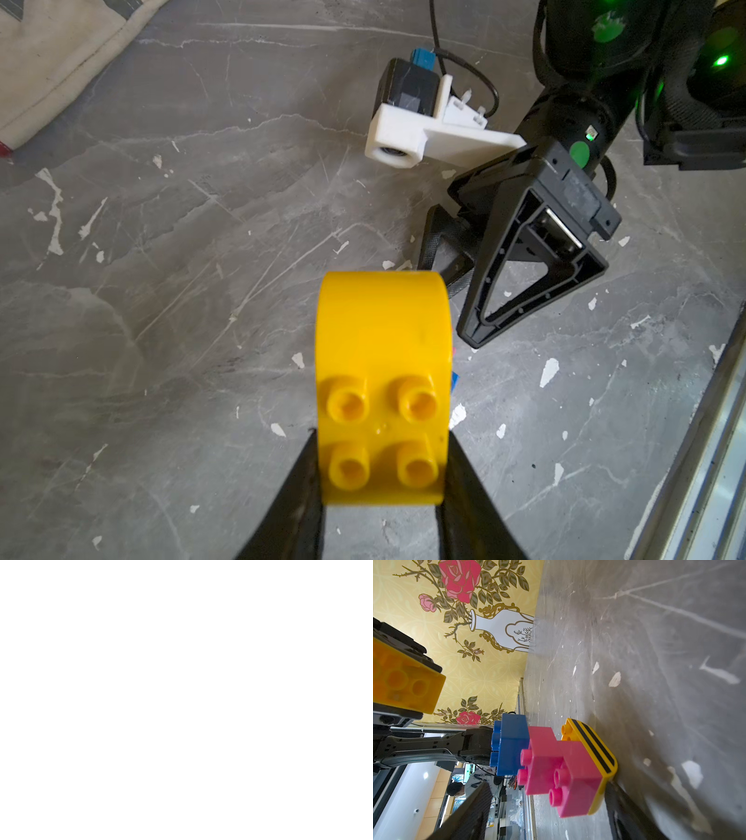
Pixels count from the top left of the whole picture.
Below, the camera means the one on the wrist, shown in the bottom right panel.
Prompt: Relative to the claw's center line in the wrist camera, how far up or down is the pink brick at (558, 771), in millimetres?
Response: Around 23 mm up, I think.

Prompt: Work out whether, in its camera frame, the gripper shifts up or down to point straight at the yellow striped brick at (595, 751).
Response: Move the hand up.

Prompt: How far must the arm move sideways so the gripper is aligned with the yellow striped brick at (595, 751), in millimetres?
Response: 28 mm to the right or so.

